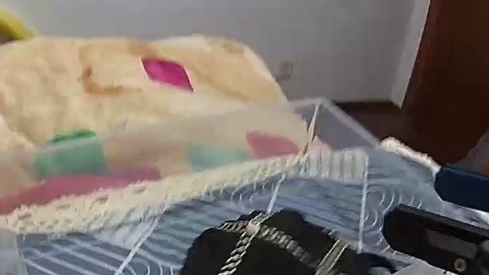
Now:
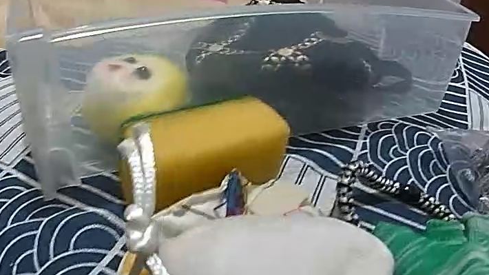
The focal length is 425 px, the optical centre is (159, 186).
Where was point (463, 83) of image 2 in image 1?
hidden
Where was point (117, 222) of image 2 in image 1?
out of view
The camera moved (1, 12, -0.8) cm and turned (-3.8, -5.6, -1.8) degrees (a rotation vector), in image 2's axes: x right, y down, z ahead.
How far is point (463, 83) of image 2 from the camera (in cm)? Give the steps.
Match in image 1: hidden, so can't triangulate
Estimated depth: about 25.0 cm
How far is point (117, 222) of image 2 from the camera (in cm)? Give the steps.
Match in image 1: out of view, so can't triangulate
Estimated depth: about 17.4 cm
